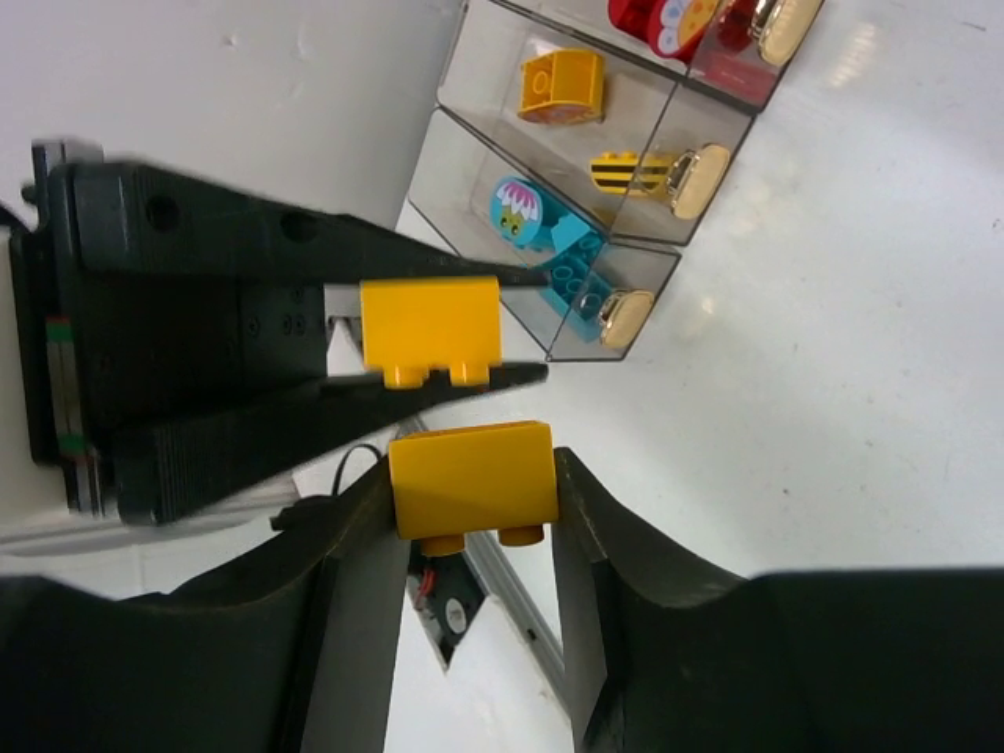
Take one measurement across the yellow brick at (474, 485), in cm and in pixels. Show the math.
Physical span ≈ 1.9 cm
Edge pixels: (466, 427), (481, 528)
Apparent span = √((481 - 466)² + (528 - 427)²) = 102 px
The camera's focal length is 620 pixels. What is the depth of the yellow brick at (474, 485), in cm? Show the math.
Distance from the camera = focal length · physical span / apparent span = 620 · 1.9 / 102 = 11.5 cm
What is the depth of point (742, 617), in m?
0.036
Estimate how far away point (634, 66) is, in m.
0.385
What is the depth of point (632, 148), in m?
0.388
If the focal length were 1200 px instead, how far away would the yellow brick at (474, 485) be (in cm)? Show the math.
Distance from the camera = focal length · physical span / apparent span = 1200 · 1.9 / 102 = 22.4 cm
